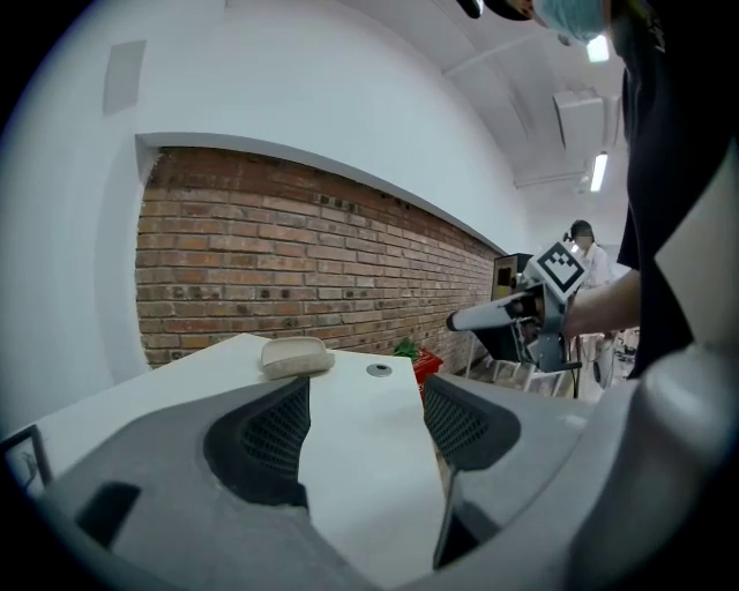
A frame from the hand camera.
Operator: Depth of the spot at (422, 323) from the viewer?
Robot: 1.154 metres
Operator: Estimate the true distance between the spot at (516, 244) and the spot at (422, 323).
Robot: 2.458 metres
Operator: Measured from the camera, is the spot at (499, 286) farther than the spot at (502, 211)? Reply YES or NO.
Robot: NO
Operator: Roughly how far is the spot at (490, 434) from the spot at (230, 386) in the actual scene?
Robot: 0.428 metres
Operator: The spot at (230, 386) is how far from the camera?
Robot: 0.277 metres
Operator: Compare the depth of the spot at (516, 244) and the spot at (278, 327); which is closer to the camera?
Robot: the spot at (278, 327)
